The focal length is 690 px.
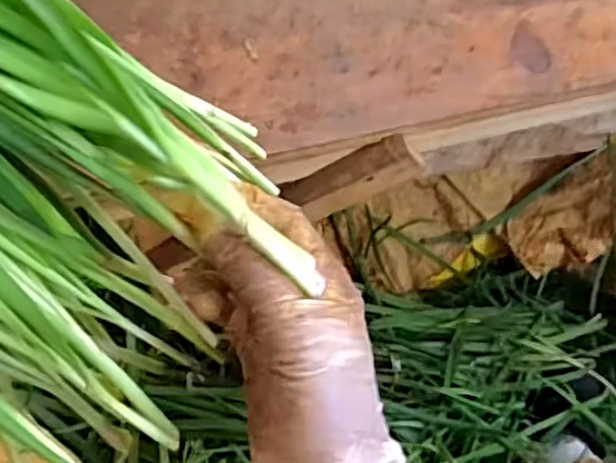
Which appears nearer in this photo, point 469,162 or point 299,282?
point 299,282

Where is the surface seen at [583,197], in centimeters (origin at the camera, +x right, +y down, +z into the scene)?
(31.4, -4.0, 78.9)

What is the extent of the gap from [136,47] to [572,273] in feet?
2.026

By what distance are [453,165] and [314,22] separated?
0.327 metres

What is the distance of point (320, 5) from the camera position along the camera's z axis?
48.1cm

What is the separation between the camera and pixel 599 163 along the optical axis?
31.80 inches

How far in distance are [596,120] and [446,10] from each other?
349 mm

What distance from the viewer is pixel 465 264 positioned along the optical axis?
80.5 cm

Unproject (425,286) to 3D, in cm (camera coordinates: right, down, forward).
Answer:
(13.5, 6.1, 79.6)

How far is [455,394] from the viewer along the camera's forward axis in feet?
2.296

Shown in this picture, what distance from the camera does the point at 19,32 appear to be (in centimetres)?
21.0

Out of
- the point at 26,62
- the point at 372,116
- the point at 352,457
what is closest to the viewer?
the point at 26,62

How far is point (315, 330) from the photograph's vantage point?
0.245 metres

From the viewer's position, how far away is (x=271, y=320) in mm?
241

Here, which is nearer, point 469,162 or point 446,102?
point 446,102

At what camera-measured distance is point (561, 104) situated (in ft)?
1.538

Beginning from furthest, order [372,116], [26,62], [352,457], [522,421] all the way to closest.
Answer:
1. [522,421]
2. [372,116]
3. [352,457]
4. [26,62]

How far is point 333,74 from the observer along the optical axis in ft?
1.475

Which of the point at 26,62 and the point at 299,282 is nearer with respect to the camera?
the point at 26,62

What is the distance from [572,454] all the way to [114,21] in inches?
22.42

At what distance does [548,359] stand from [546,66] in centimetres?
40.4

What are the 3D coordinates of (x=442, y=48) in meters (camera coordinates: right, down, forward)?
(0.092, -0.126, 0.466)

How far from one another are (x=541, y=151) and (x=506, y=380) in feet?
0.835
